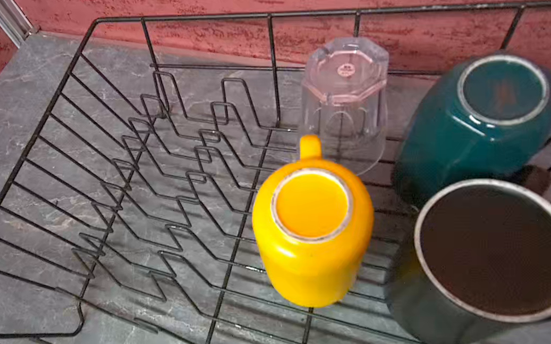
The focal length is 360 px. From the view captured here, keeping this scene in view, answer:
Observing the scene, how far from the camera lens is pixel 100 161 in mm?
447

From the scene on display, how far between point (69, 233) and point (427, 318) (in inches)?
14.92

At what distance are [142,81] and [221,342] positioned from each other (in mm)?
364

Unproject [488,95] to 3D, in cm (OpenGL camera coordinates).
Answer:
(12.5, 4.1, -25.4)

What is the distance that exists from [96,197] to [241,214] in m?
0.191

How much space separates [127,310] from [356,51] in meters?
0.311

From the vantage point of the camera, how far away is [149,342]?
0.321m

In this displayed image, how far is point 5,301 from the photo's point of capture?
0.356 meters

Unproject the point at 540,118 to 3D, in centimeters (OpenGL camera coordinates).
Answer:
(15.0, 2.6, -24.6)

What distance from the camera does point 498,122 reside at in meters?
0.246

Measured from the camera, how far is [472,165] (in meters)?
0.262

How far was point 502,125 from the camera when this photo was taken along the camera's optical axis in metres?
0.245

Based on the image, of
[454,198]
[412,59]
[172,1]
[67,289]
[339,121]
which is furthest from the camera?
[172,1]

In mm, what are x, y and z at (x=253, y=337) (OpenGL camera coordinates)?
(-22, -143, -317)

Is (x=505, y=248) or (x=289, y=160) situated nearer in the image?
(x=505, y=248)

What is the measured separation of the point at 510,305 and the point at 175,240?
27.9cm

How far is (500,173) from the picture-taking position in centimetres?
26.3

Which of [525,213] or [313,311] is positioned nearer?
[525,213]

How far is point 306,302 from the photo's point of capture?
0.931 ft

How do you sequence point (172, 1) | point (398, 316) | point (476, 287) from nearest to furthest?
point (476, 287) → point (398, 316) → point (172, 1)

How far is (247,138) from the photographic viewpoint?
434 millimetres

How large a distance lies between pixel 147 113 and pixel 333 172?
11.15 inches

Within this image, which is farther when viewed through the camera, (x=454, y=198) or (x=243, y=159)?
(x=243, y=159)
